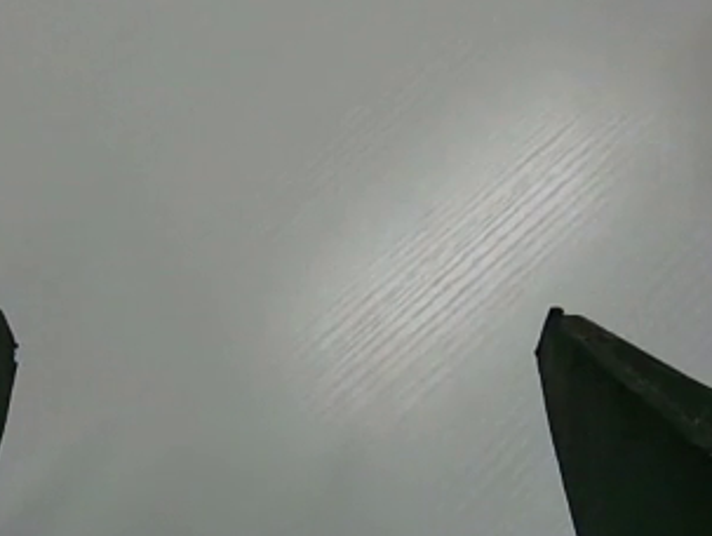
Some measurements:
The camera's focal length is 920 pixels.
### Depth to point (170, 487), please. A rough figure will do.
I'd estimate 37 centimetres.

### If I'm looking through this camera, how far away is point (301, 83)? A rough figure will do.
Roughly 40 centimetres from the viewpoint.

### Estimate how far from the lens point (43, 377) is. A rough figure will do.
About 37 centimetres.

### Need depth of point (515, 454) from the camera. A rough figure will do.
Roughly 38 centimetres from the viewpoint.

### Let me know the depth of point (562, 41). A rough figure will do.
Roughly 42 centimetres.

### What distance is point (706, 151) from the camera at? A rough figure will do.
41 centimetres, roughly.

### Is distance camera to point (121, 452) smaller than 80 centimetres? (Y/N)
Y

